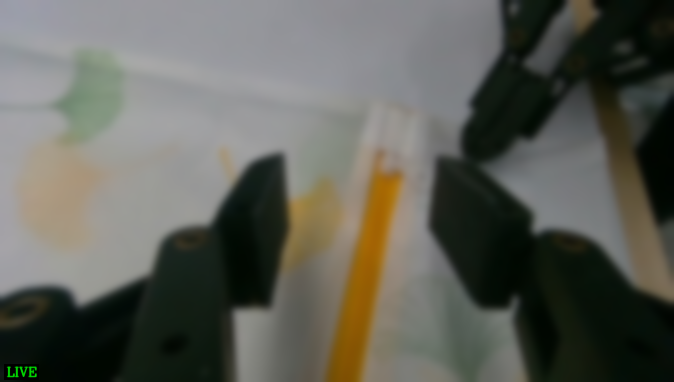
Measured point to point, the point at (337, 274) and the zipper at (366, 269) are 11 mm apart.
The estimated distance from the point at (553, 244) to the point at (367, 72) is 142 mm.
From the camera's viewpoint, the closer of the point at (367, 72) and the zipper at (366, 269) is the zipper at (366, 269).
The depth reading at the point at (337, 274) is 130 mm.
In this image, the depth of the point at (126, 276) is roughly 127 mm.
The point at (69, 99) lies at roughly 169 mm from the camera.
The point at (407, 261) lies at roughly 133 mm from the camera.
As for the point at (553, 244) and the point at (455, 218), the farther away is the point at (455, 218).
